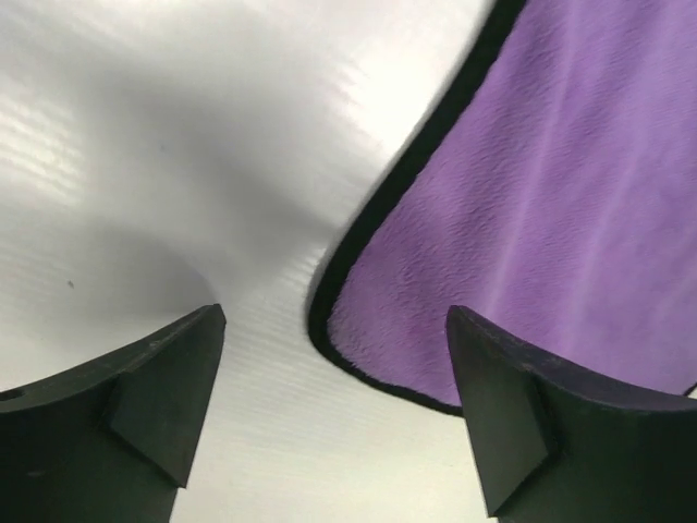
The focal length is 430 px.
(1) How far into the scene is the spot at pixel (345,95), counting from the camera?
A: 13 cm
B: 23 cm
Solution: A
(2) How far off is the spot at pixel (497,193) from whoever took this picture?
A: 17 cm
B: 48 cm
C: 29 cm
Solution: A
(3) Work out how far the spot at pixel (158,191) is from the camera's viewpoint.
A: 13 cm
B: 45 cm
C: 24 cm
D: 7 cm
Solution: A
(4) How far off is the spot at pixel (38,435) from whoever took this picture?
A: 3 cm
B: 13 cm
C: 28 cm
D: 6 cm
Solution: D
